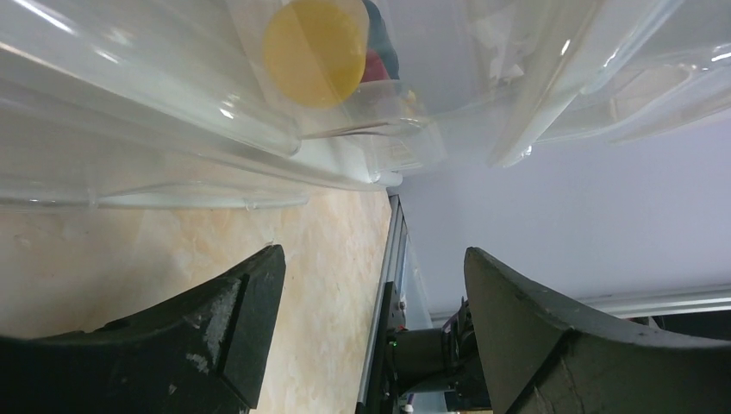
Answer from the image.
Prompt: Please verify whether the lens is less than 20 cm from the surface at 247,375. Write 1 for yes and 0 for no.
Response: 1

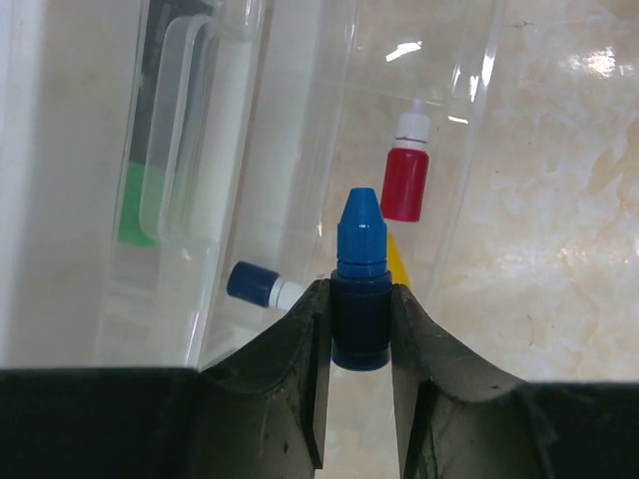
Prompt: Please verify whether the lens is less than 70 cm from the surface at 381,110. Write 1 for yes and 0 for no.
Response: 1

